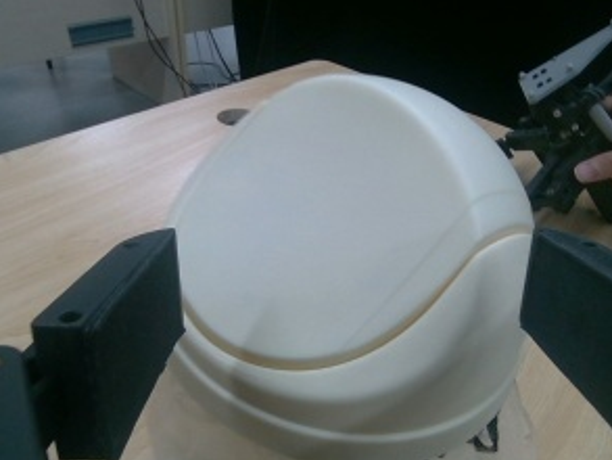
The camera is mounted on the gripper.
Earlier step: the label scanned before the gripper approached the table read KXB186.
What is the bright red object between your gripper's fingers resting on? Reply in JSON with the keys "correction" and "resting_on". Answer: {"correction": "The object between the fingers is white or cream, not bright red.", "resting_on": "a table"}
How far are the spot at [456, 132] and the dome at [354, 228] from each other in millimeters? Just the number. Answer: 42
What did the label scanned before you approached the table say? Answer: The label read KXB186.
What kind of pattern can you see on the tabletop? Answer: Light wood grain
depth check: the dome at [354, 228] beyond the spot at [69, 226]? True or false? Answer: False
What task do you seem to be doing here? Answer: I seem to be grasping or handling a rounded plastic object, possibly a small bin or its lid, on a table.
